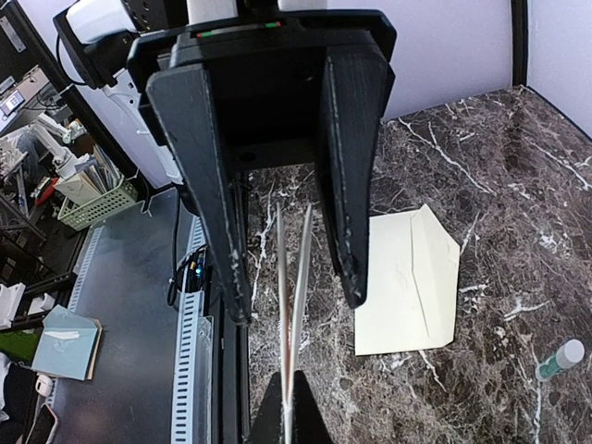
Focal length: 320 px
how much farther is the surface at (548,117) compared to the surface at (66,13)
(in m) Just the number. 0.221
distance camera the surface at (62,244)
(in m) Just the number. 2.461
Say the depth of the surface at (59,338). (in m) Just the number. 0.540
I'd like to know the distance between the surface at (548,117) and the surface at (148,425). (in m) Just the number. 0.923
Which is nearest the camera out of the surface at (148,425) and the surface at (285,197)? surface at (148,425)
